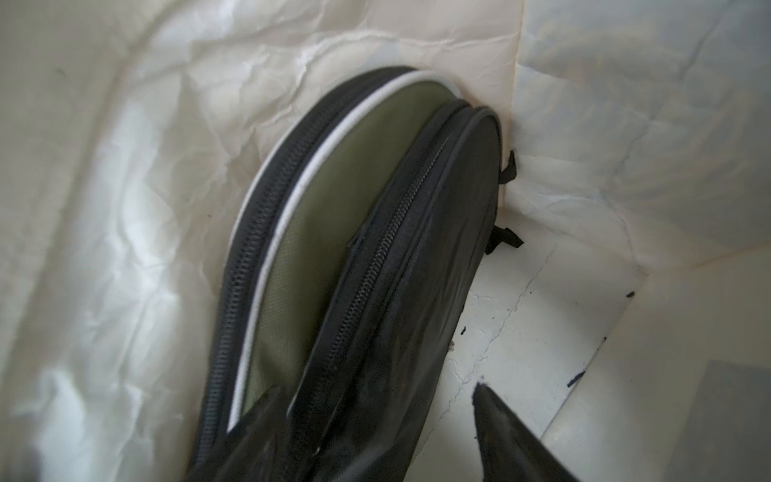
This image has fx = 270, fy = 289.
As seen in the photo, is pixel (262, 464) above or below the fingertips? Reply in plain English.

Pixel (262, 464) appears below the fingertips in the photo.

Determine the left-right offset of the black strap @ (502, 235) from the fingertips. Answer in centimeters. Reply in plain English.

That's 12 cm right.

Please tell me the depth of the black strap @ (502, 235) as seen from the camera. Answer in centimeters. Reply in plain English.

It's roughly 25 cm from the lens.

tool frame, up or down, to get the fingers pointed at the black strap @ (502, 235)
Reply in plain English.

Move down.

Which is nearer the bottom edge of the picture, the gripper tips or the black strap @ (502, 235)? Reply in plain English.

The gripper tips are nearer the bottom of the picture than the black strap @ (502, 235).

